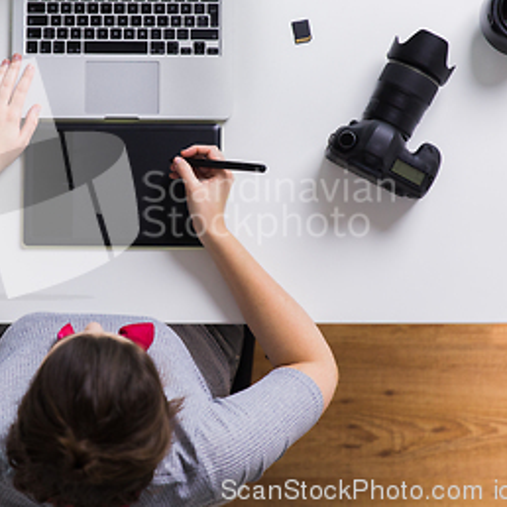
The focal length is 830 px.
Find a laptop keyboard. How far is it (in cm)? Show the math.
Position in the image: (122, 18)
Edge pixels: (24, 16), (219, 16)
Span in pixels = 219 − 24 = 195 px
Real span ≈ 28.2 cm
Depth = focal length × real span ÷ span in pixels = 830 × 28.2 ÷ 195 = 120.0 cm
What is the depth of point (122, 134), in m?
1.190
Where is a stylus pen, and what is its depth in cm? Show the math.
Position in the image: (226, 166)
Edge pixels: (185, 160), (264, 168)
Span in pixels = √((264 − 185)² + (168 − 160)²) = 79 px
Real span ≈ 11.1 cm
Depth = focal length × real span ÷ span in pixels = 830 × 11.1 ÷ 79 = 116.6 cm
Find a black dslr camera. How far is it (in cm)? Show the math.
Position in the image: (397, 120)
Edge pixels: (376, 183), (427, 32)
Span in pixels = √((427 − 376)² + (183 − 32)²) = 159 px
Real span ≈ 22.1 cm
Depth = focal length × real span ÷ span in pixels = 830 × 22.1 ÷ 159 = 115.4 cm
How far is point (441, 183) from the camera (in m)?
1.190
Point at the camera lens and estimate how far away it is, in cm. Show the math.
Position in the image: (409, 81)
Edge pixels: (386, 122), (435, 36)
Span in pixels = √((435 − 386)² + (122 − 36)²) = 99 px
Real span ≈ 13.8 cm
Depth = focal length × real span ÷ span in pixels = 830 × 13.8 ÷ 99 = 115.7 cm
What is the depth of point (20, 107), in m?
1.192
